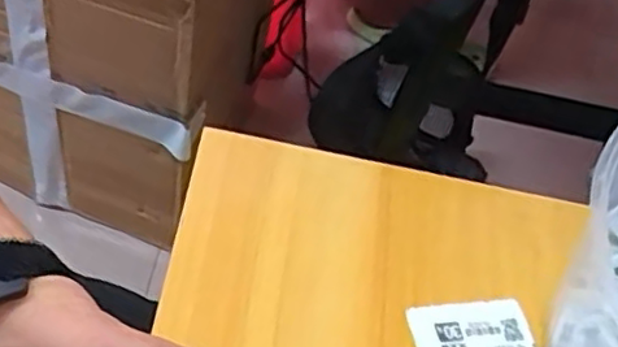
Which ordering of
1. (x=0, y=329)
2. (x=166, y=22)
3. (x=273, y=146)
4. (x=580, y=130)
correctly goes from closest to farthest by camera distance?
1. (x=0, y=329)
2. (x=273, y=146)
3. (x=166, y=22)
4. (x=580, y=130)

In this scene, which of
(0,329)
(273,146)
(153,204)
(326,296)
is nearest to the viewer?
(0,329)

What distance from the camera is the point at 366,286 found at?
1.246ft

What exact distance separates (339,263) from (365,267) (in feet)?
0.044

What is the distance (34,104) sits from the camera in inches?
30.31

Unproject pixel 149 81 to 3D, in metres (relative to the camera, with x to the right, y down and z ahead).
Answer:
(-0.154, -0.089, 0.703)

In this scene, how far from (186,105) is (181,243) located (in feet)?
1.212

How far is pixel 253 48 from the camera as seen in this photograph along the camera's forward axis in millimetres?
938

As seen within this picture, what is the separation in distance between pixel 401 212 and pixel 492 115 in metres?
0.409

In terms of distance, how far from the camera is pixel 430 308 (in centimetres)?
37.7

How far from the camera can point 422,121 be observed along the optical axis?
855 millimetres

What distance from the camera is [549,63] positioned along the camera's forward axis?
1.522 meters

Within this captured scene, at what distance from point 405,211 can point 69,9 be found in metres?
0.406

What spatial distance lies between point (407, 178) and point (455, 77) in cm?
38.5

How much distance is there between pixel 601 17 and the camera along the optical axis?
4.471ft

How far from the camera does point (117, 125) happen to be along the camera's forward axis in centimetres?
77.2

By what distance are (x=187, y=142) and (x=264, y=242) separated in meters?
0.387

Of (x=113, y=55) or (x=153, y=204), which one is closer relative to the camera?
(x=113, y=55)

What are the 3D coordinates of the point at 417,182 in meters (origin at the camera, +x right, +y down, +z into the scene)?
(0.058, 0.005, 0.423)

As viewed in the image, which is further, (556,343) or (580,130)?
(580,130)

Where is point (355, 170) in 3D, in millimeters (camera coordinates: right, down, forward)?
(24, -1, 418)

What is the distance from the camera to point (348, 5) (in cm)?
120.7

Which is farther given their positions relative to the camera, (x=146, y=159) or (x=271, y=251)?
(x=146, y=159)
